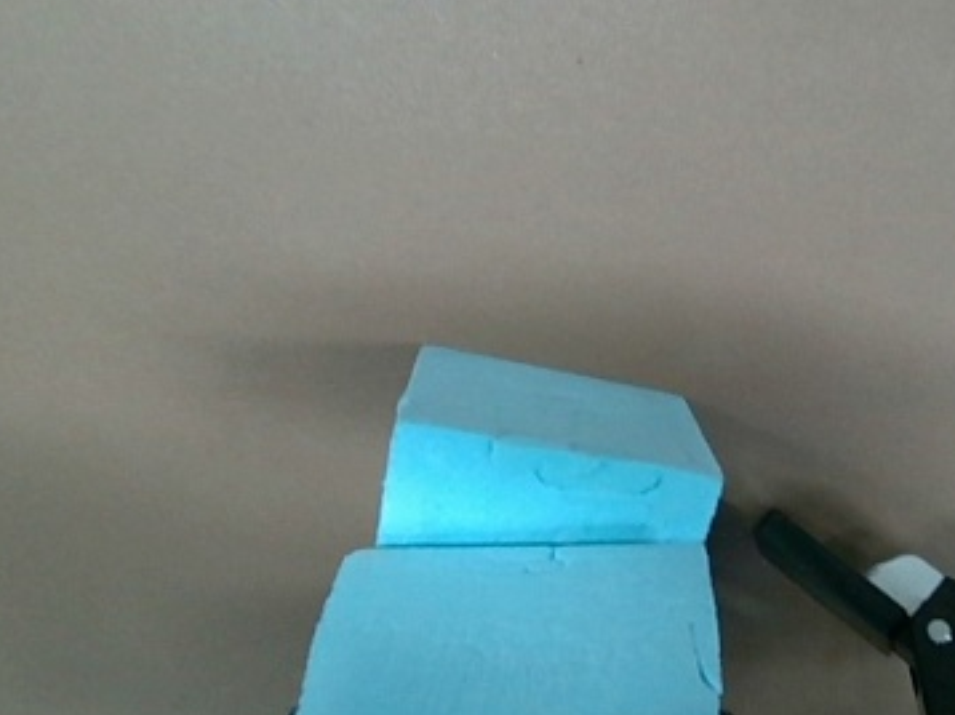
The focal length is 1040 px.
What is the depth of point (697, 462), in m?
0.19
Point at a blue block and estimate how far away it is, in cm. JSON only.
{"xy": [510, 454], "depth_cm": 17.8}
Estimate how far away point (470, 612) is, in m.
0.16
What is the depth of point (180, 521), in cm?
24.6
